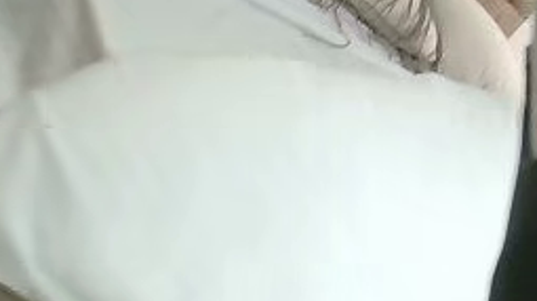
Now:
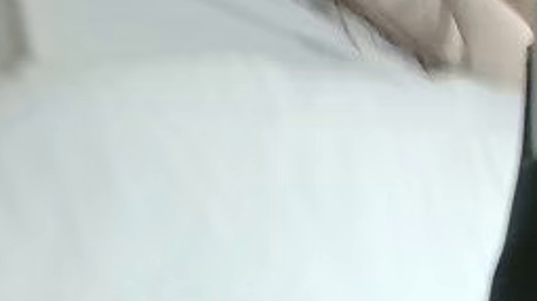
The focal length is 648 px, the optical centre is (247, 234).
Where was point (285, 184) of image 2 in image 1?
[308, 155]
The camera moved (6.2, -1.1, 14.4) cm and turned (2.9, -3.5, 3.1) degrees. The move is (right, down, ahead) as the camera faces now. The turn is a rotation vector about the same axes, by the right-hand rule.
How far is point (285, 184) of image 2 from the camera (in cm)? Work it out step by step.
Match in image 1: (308, 155)
Lens distortion: small
With the camera's turn undone = (308, 155) rotated by (-2.9, 3.5, -3.1) degrees = (344, 183)
Disparity in x = 344 - 285 = 59 px
Pixels from centre = 344 - 247 = 97 px
Depth = (focal length * move right - pixels from centre * move ahead) / disparity = (648 * 6.2 - 97 * 14.4) / 59 = (4017.6 - 1396.8) / 59 = 2620.8 / 59 = 44.4 cm
